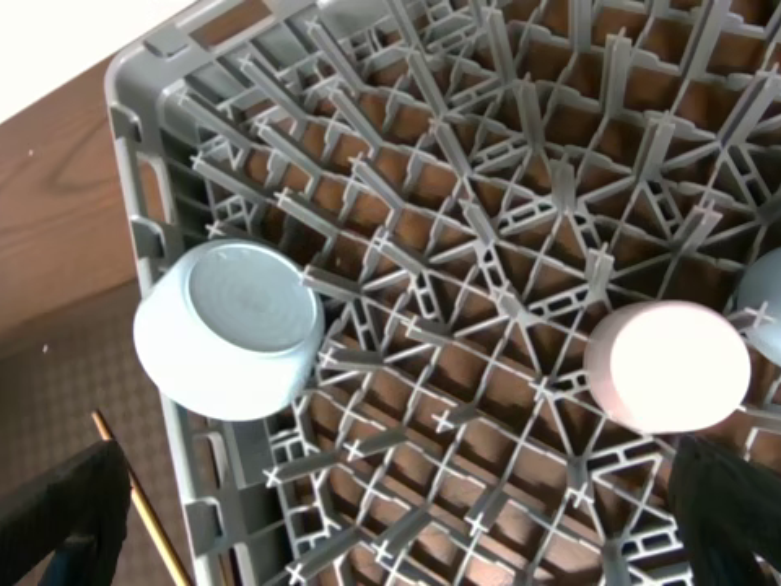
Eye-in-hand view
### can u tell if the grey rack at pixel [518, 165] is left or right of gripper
right

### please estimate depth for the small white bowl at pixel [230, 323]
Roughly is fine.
299 millimetres

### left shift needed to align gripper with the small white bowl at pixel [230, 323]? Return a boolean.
true

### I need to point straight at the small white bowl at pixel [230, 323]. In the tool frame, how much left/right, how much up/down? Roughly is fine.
99 millimetres left, 70 millimetres down

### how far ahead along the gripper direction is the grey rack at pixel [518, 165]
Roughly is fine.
305 millimetres

